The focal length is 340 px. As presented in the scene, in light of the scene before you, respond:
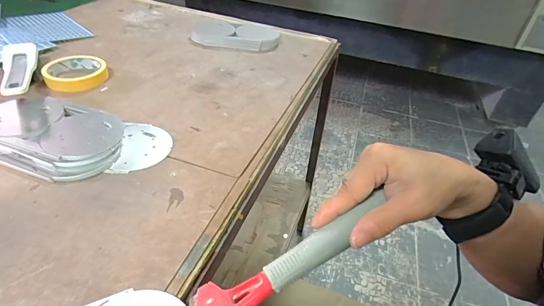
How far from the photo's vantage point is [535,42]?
4.568 ft

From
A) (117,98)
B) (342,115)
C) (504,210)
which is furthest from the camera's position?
(342,115)

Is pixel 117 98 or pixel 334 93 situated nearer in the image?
pixel 117 98

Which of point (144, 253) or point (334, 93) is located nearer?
point (144, 253)

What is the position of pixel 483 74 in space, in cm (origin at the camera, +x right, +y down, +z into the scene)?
(99.3, -36.7, 157.5)

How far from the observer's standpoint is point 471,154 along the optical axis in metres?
1.70

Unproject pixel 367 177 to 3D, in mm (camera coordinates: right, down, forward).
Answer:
(77, 19, 269)

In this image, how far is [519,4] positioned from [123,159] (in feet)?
4.94

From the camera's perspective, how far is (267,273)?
26.0cm

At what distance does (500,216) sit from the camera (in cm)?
30.1

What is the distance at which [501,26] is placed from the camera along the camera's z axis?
1328mm

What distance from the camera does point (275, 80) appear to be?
2.070 feet

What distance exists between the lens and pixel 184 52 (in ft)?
2.28

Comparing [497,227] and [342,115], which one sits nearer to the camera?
[497,227]

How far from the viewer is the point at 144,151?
1.441 ft

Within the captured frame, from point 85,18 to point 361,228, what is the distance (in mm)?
820

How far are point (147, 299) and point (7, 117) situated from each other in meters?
0.35

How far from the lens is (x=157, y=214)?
361 millimetres

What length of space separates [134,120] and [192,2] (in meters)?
1.76

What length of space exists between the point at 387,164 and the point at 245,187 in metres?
0.20

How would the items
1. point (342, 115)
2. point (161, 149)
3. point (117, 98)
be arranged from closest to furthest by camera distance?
point (161, 149) < point (117, 98) < point (342, 115)

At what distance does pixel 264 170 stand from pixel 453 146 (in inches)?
63.90

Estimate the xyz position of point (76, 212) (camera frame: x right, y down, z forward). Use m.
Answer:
(-0.207, 0.063, 0.356)
